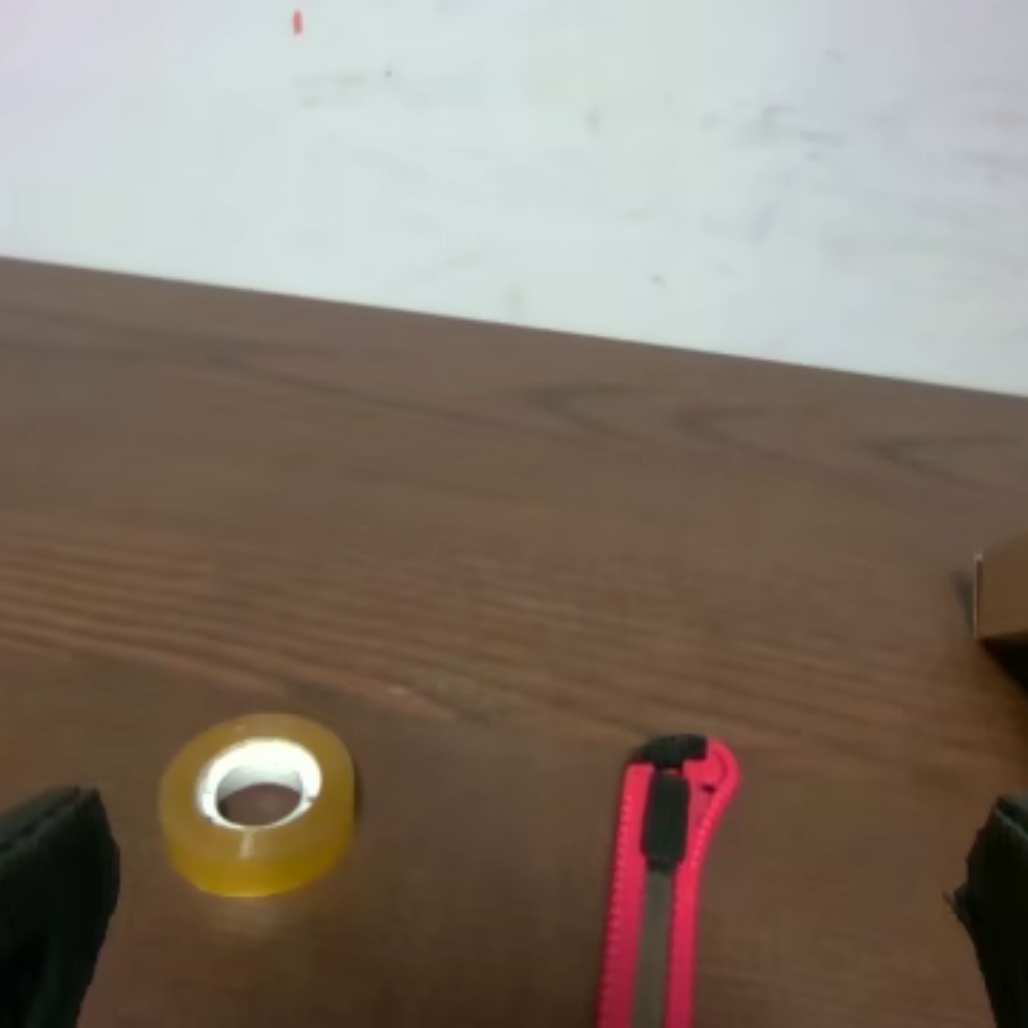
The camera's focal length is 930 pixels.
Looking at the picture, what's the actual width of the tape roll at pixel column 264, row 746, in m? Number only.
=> 0.05
